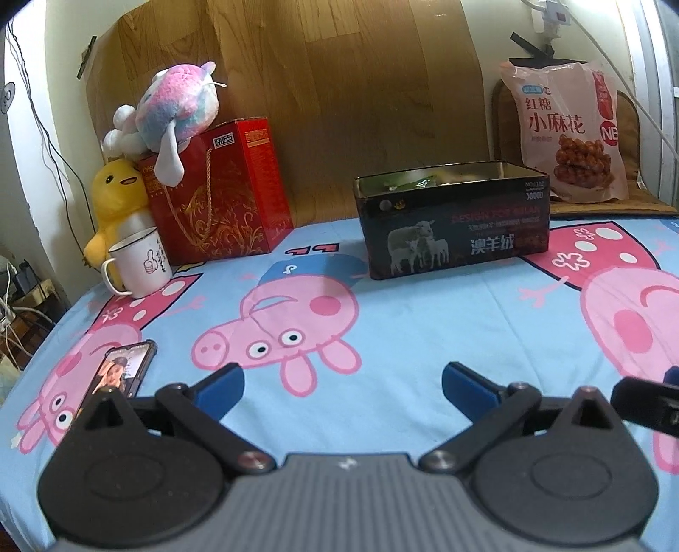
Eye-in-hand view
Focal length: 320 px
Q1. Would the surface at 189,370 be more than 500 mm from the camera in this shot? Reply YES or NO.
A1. NO

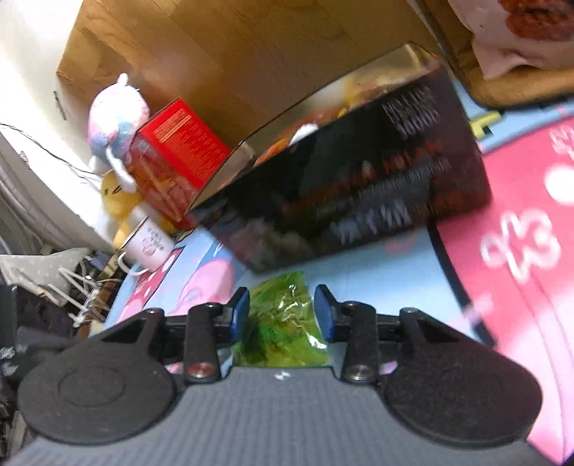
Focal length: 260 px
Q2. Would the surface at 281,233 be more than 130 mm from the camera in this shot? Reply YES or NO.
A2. YES

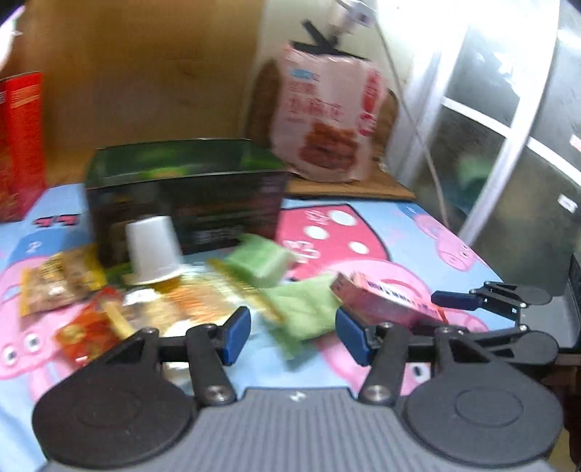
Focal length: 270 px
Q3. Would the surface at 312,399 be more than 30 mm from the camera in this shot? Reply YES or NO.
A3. YES

